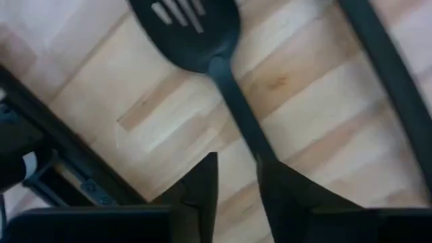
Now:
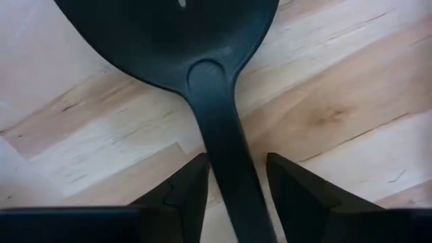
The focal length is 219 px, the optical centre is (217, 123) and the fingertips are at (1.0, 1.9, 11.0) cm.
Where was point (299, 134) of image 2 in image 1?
[263, 95]
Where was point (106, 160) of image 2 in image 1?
[164, 128]
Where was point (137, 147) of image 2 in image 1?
[178, 118]
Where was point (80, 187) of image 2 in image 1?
[153, 146]
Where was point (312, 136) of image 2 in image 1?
[271, 94]
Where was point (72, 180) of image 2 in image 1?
[149, 142]
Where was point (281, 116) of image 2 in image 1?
[251, 85]
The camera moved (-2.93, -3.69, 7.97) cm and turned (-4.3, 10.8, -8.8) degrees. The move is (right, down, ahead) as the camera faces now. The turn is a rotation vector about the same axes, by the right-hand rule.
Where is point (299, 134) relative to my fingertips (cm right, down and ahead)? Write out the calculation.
Match in image 1: (263, 95)
Lens distortion: small
With the camera's turn undone = (263, 95) rotated by (4.3, -10.8, 8.8) degrees = (226, 83)
Shift in x = 226 - 299 = -73 px
Pixels from centre = 226 - 217 = 9 px
Depth = (focal length * move right - pixels from centre * move ahead) / shift = (219 * (-2.93) - 9 * 7.97) / (-73) = (-641.67 - 71.73) / (-73) = -713.4 / (-73) = 9.8 cm
Right of the camera = (x - centre x) * depth / focal length = (299 - 217) * 9.8 / 219 = 3.7 cm
Down from the camera = (y - centre y) * depth / focal length = (134 - 123) * 9.8 / 219 = 0.5 cm
From the fingertips = (right, down, depth) - fingertips = (3.7, 0.5, 9.8) - (1.0, 1.9, 11.0) = (2.7, -1.4, -1.2) cm
Between the fingers? maybe
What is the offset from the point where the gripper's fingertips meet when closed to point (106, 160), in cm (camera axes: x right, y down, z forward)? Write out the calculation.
Match in image 1: (164, 128)
Lens distortion: small
With the camera's turn undone = (164, 128) rotated by (4.3, -10.8, 8.8) degrees = (119, 99)
Shift in y = 99 - 160 = -61 px
Pixels from centre = 99 - 123 = -24 px
Depth = (focal length * move down - pixels from centre * move ahead) / shift = (219 * (-3.69) - (-24) * 7.97) / (-61) = (-808.11 - (-191.28)) / (-61) = -616.83 / (-61) = 10.1 cm
Right of the camera = (x - centre x) * depth / focal length = (106 - 217) * 10.1 / 219 = -5.1 cm
Down from the camera = (y - centre y) * depth / focal length = (160 - 123) * 10.1 / 219 = 1.7 cm
From the fingertips = (right, down, depth) - fingertips = (-5.1, 1.7, 10.1) - (1.0, 1.9, 11.0) = (-6.1, -0.2, -0.9) cm
Between the fingers? no
